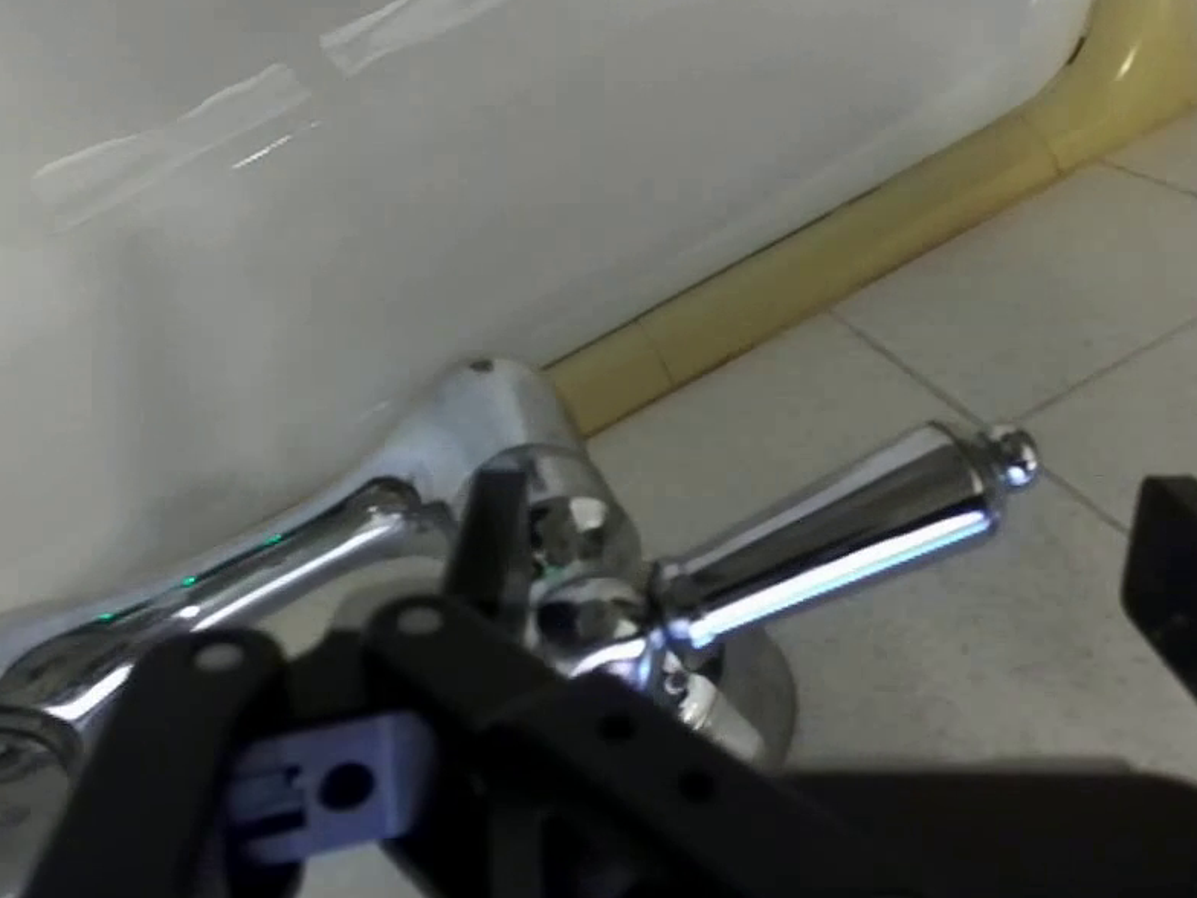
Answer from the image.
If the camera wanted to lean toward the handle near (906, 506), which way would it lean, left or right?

right

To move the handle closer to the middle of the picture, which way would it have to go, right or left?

left

